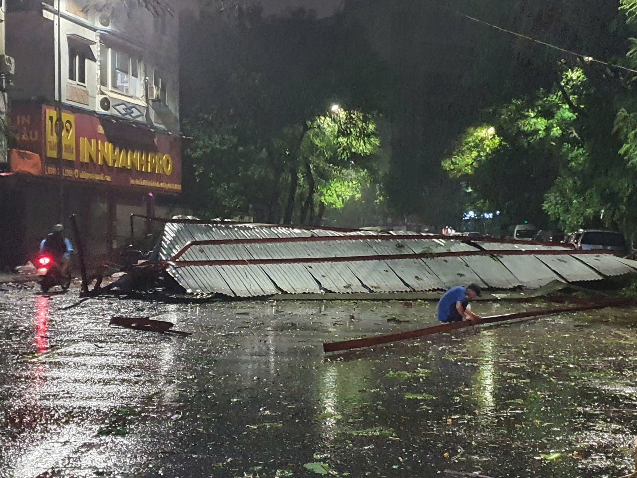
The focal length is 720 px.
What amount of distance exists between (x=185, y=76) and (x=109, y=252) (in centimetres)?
1276

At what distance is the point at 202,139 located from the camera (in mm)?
40175

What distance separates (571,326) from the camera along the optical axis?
13.2 metres

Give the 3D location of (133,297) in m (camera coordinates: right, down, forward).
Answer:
(-4.37, 1.38, 17.19)

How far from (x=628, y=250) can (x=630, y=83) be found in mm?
10474

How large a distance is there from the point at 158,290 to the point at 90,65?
17776 millimetres

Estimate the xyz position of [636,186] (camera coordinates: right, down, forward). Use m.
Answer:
(9.85, -1.64, 22.37)

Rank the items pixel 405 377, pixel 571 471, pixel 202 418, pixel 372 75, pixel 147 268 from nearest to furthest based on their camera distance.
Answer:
1. pixel 571 471
2. pixel 202 418
3. pixel 405 377
4. pixel 147 268
5. pixel 372 75

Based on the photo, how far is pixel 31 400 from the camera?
6598 millimetres

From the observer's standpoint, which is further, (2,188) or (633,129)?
(2,188)

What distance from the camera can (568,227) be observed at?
30763 mm

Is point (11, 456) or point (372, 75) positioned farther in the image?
point (372, 75)

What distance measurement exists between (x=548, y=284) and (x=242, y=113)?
72.3 ft

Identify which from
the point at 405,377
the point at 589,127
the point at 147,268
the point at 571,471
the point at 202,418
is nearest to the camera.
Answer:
the point at 571,471

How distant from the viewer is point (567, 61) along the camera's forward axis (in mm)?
22995

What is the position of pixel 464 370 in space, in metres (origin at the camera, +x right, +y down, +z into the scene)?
(1.71, 1.54, 8.51)

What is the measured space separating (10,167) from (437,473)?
967 inches

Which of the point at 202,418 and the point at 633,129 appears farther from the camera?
the point at 633,129

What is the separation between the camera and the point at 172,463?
488cm

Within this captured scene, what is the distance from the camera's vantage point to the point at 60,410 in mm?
6238

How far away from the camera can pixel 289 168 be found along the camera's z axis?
39.6 meters

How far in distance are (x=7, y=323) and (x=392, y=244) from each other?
1125 cm

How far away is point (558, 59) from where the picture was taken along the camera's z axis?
23.1 metres
